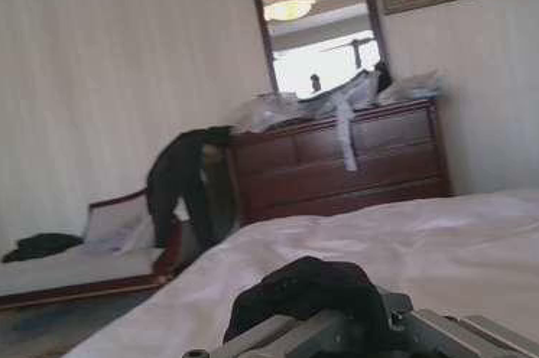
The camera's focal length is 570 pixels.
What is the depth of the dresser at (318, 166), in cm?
306.1
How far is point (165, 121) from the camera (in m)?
3.612
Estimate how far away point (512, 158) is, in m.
3.242
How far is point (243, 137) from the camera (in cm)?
306.0
